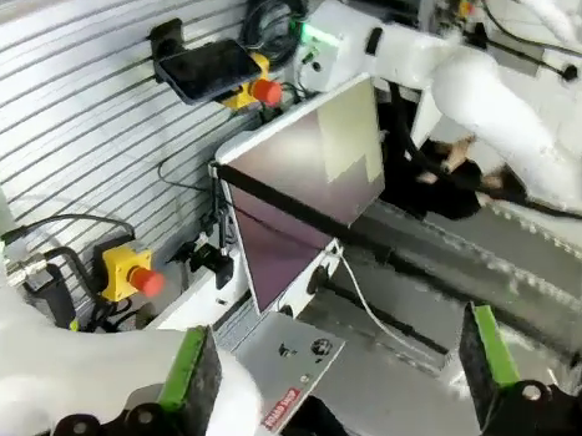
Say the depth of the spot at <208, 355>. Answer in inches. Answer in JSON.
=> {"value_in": 4.9}
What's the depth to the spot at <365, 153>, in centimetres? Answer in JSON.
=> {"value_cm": 118.3}
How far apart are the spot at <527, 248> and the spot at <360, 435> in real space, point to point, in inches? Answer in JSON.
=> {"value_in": 90.7}
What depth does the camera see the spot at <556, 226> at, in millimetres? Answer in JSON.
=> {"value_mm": 3710}
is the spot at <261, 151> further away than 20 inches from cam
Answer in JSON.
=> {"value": true}
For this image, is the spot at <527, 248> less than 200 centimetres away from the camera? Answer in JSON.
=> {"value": false}
